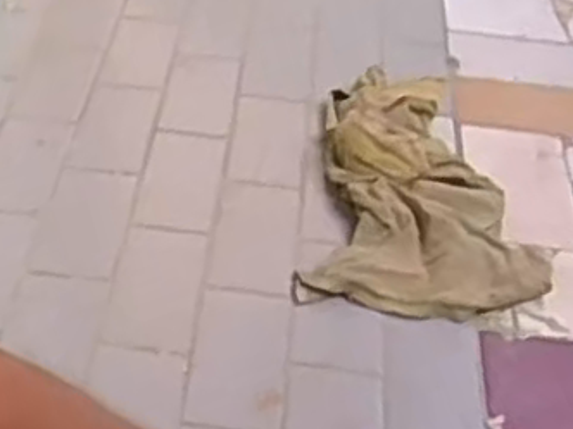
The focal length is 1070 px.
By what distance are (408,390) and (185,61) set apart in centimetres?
65.7

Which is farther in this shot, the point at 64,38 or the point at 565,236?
the point at 64,38

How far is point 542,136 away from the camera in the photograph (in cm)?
147.8

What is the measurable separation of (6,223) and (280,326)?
0.352 metres

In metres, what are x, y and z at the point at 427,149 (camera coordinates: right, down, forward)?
(0.175, -0.082, 1.369)

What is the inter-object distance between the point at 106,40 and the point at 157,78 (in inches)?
4.98

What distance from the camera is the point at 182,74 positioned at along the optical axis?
4.997 feet

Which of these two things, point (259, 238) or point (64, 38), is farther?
point (64, 38)

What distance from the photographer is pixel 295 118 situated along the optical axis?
1467mm

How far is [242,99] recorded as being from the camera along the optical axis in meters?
1.488

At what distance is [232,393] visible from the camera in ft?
3.620

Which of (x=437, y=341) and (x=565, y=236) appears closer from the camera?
(x=437, y=341)

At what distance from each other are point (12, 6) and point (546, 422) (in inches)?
40.77

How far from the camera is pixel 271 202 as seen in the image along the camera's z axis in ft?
4.369

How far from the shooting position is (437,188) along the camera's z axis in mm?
1333

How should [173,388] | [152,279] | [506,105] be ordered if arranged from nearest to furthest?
[173,388], [152,279], [506,105]

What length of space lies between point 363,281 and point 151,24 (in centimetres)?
62.4

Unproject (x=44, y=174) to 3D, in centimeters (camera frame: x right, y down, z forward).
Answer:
(-30.4, -5.0, 132.6)

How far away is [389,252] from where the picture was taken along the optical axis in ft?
4.060

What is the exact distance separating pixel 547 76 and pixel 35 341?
91.2 centimetres

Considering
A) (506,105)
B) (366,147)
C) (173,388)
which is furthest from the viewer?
(506,105)

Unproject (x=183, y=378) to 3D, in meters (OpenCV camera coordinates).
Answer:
(-0.107, 0.170, 1.112)

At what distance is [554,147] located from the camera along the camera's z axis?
1.456 metres
